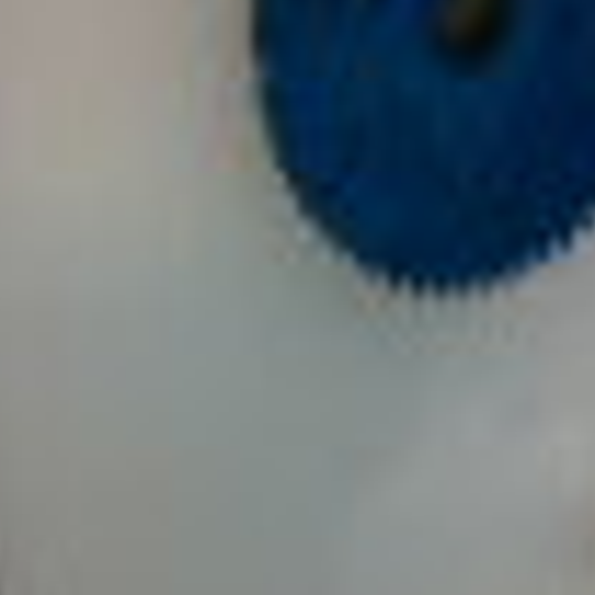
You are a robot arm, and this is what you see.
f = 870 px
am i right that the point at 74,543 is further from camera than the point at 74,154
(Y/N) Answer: Y
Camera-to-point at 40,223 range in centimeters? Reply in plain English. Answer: Along the camera's viewing axis, the point at 40,223 is 28.6 centimeters out.
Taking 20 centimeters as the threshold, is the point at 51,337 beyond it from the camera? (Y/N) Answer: Y
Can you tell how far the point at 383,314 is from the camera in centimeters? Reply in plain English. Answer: The image puts the point at 383,314 at a depth of 29.0 centimeters.
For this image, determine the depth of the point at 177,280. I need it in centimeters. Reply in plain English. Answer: From the lens, the point at 177,280 is about 29.3 centimeters away.
